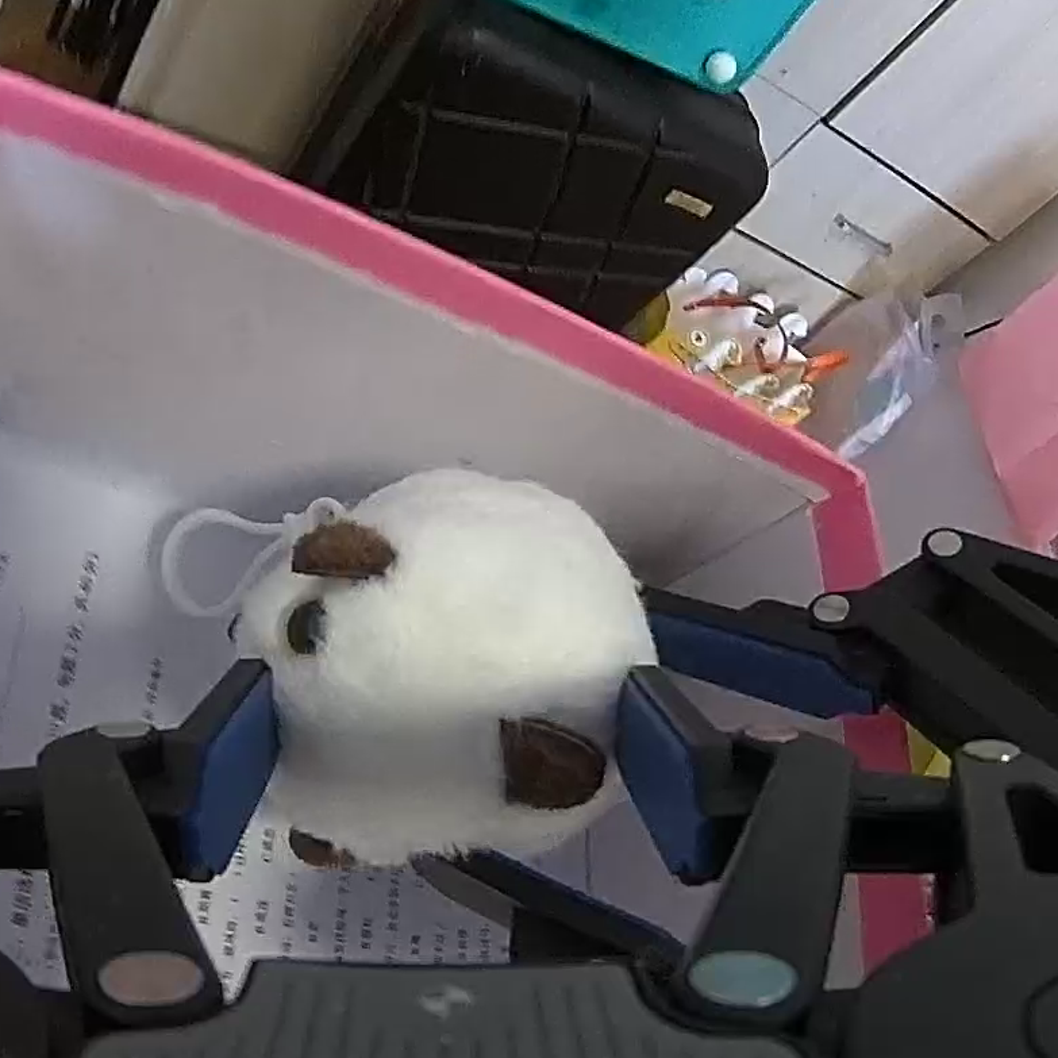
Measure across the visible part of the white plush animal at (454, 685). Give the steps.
Physical size ≈ 6.2 cm
Opposite edges: (420, 473), (480, 848)
Size in pixels = sqrt((480 - 420)^2 + (848 - 473)^2) = 380 px
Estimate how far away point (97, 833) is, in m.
0.081
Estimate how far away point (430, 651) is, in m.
0.147
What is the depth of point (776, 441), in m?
0.215
